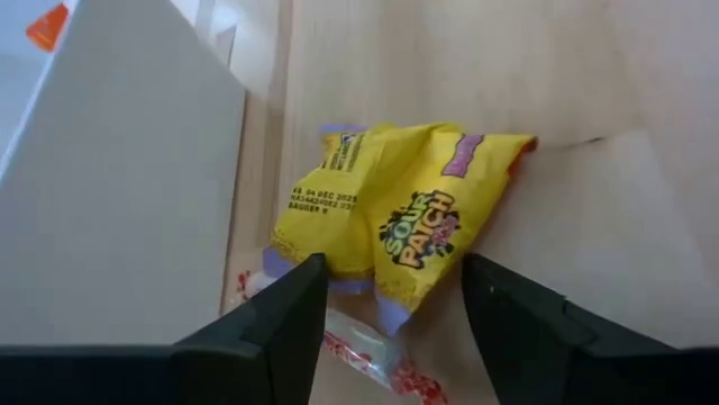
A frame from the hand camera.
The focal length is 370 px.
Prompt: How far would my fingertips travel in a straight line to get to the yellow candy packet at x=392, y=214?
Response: 1.7 centimeters

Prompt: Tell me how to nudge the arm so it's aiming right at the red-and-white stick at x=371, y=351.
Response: left by 0.8 centimeters, down by 2.0 centimeters

